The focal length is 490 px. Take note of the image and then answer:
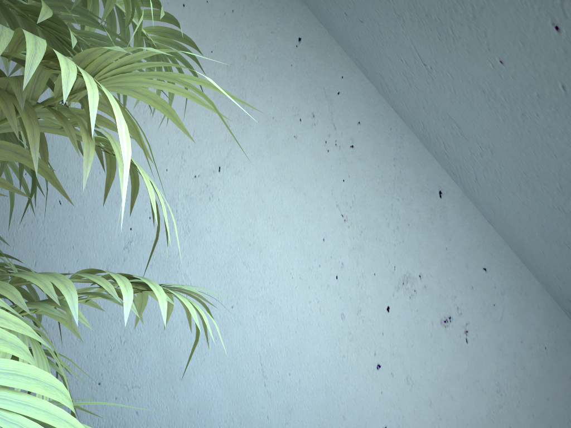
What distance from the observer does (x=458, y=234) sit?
1.46 metres

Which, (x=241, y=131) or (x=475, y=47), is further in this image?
(x=241, y=131)

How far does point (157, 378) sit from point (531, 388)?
1.08 meters

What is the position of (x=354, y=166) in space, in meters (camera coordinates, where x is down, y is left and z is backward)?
(-0.14, -0.20, -1.45)

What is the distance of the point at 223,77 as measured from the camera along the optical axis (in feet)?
4.76

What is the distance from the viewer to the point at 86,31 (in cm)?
57

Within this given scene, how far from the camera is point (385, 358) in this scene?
4.67 ft

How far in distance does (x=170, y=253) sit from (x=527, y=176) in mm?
942

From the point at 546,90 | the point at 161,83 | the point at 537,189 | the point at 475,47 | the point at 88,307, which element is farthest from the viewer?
the point at 88,307

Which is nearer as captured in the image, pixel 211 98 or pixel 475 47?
pixel 475 47

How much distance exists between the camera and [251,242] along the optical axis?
4.68 ft

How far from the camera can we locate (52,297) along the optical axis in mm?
406

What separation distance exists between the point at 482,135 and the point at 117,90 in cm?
96

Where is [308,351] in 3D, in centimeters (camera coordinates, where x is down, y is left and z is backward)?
(39, -6, -141)

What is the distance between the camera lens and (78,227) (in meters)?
1.40

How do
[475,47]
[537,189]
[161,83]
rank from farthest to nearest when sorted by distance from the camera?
[537,189], [475,47], [161,83]

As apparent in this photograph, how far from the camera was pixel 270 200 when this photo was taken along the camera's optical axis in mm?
1436

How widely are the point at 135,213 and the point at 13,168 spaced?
67 centimetres

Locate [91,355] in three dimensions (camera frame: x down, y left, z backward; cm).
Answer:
(40, 54, -138)

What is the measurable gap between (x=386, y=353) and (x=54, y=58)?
1271 mm

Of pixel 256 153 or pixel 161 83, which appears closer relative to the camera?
pixel 161 83

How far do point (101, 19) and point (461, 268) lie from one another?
1234 mm

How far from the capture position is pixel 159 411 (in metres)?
1.38
